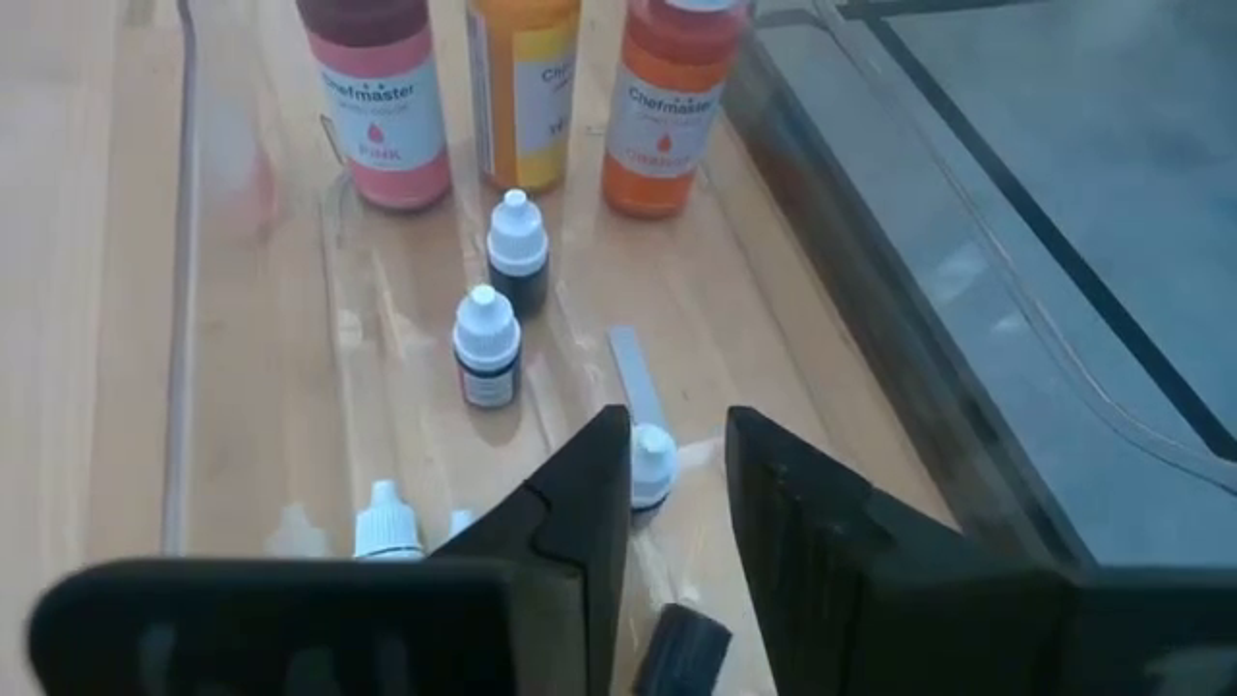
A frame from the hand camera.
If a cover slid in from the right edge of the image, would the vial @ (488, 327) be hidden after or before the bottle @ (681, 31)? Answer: After.
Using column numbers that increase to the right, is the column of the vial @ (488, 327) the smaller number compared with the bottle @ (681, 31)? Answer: Yes.
